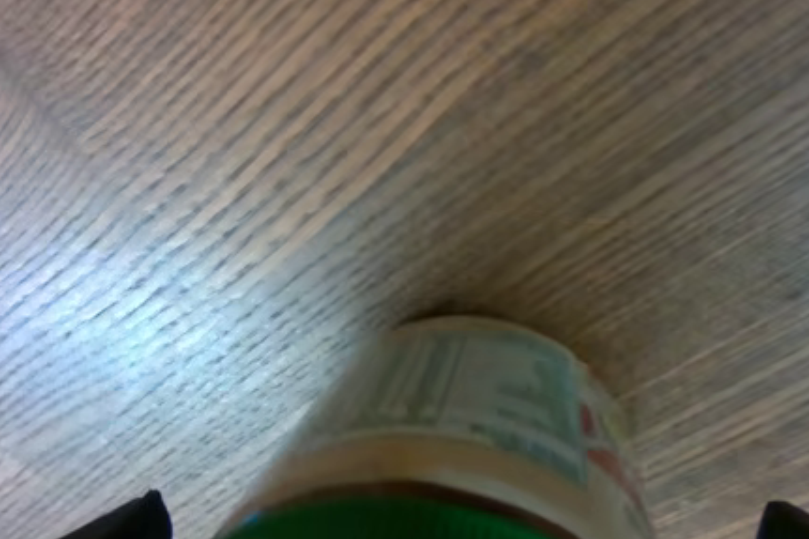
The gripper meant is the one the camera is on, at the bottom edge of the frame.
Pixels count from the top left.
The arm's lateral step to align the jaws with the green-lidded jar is 0.2 cm left.
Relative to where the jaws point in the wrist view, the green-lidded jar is 2.0 cm up.
